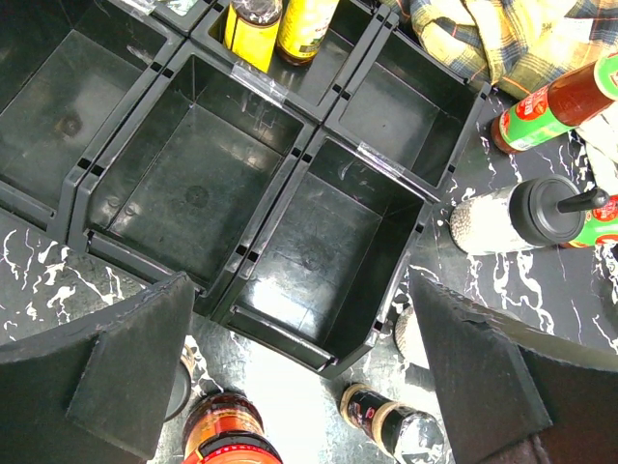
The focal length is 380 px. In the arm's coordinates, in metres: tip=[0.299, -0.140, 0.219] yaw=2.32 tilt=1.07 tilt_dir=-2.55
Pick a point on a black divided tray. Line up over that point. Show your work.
Black divided tray: pixel (310, 294)
Spot straight below the gripper: (245, 295)
Error right in the picture ≈ 0.062 m
Error up in the picture ≈ 0.002 m
Picture right, in the arm's axes = (cos(yaw), sin(yaw)) = (cos(2.32), sin(2.32)) = (-0.681, 0.732)
Picture up, in the arm's axes = (-sin(yaw), cos(yaw)) = (-0.732, -0.681)
Move = error right × picture right + error up × picture up = 0.062 × (-0.681, 0.732) + 0.002 × (-0.732, -0.681) = (-0.044, 0.044) m
Goal = tip + move = (0.299, -0.140) + (-0.044, 0.044) = (0.255, -0.096) m
Length of the move = √((-0.044)² + 0.044²) = 0.062 m
Lined up to begin with (within 0.02 m)? 0.062 ≥ 0.02, so no
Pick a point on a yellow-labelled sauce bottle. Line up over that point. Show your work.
Yellow-labelled sauce bottle: pixel (252, 26)
Spot straight below the gripper: (245, 295)
Error right in the picture ≈ -0.016 m
Error up in the picture ≈ 0.190 m
Picture right, in the arm's axes = (cos(yaw), sin(yaw)) = (cos(2.32), sin(2.32)) = (-0.681, 0.732)
Picture up, in the arm's axes = (-sin(yaw), cos(yaw)) = (-0.732, -0.681)
Move = error right × picture right + error up × picture up = -0.016 × (-0.681, 0.732) + 0.190 × (-0.732, -0.681) = (-0.128, -0.141) m
Goal = tip + move = (0.299, -0.140) + (-0.128, -0.141) = (0.171, -0.281) m
Length of the move = √((-0.128)² + (-0.141)²) = 0.190 m
Lined up to begin with (within 0.02 m)? 0.190 ≥ 0.02, so no
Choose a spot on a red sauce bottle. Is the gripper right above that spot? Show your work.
Red sauce bottle: pixel (577, 96)
Spot straight below the gripper: (245, 295)
Error right in the picture ≈ 0.294 m
Error up in the picture ≈ 0.191 m
Picture right, in the arm's axes = (cos(yaw), sin(yaw)) = (cos(2.32), sin(2.32)) = (-0.681, 0.732)
Picture up, in the arm's axes = (-sin(yaw), cos(yaw)) = (-0.732, -0.681)
Move = error right × picture right + error up × picture up = 0.294 × (-0.681, 0.732) + 0.191 × (-0.732, -0.681) = (-0.340, 0.085) m
Goal = tip + move = (0.299, -0.140) + (-0.340, 0.085) = (-0.041, -0.055) m
Length of the move = √((-0.340)² + 0.085²) = 0.350 m
Lined up (within 0.02 m)? 0.350 ≥ 0.02, so no
